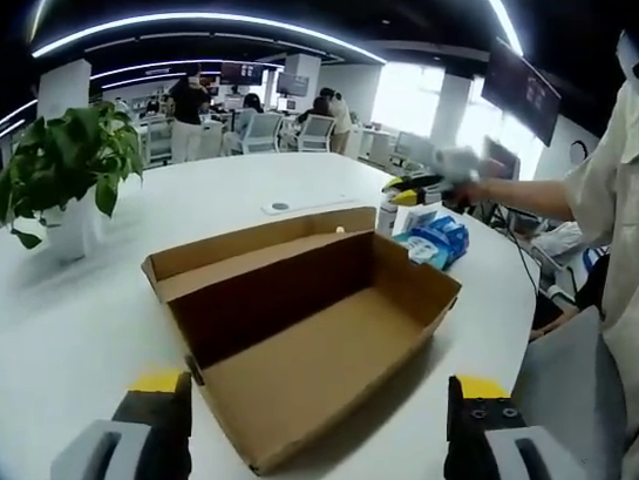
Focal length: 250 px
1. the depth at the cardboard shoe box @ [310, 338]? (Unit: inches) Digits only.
10.9
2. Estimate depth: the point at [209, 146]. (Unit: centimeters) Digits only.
255.2
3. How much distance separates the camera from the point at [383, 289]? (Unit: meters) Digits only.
0.361
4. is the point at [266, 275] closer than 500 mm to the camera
yes
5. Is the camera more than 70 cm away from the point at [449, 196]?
no
